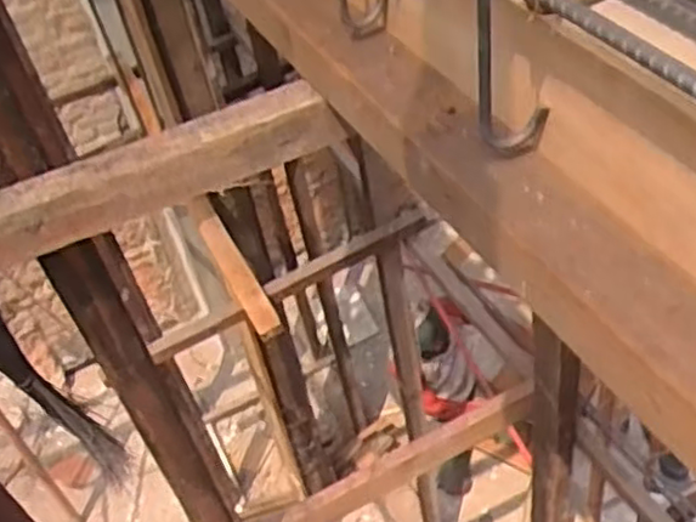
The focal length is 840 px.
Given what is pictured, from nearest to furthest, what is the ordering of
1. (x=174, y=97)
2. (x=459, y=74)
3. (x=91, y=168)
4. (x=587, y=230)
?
(x=587, y=230), (x=459, y=74), (x=91, y=168), (x=174, y=97)

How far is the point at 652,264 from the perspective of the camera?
525 mm

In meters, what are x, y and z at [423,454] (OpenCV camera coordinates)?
(0.136, 0.350, 1.515)

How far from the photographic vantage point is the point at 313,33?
0.776 metres

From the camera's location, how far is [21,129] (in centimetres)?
74.9

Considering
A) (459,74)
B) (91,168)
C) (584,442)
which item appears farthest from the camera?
(584,442)

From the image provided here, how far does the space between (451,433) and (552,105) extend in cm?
104.8

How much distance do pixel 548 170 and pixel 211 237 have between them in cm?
140.6

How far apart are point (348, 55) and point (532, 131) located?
0.223m

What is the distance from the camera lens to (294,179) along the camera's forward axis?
9.343ft

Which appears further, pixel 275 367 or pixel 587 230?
pixel 275 367

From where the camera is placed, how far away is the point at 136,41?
73.65 inches

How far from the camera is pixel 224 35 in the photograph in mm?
2701

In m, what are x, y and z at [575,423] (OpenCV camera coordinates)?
(0.415, 0.297, 1.541)

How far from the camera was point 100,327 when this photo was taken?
3.009ft

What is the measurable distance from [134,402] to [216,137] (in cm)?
39.2

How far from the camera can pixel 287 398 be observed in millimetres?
2940

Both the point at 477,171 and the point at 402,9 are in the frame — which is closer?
the point at 477,171

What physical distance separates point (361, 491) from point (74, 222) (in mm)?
893

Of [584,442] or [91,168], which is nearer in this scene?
[91,168]

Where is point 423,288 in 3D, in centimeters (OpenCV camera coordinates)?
(25.5, 9.3, 284.7)

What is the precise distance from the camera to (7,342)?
85.2 cm

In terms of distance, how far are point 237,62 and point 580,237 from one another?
2.396m
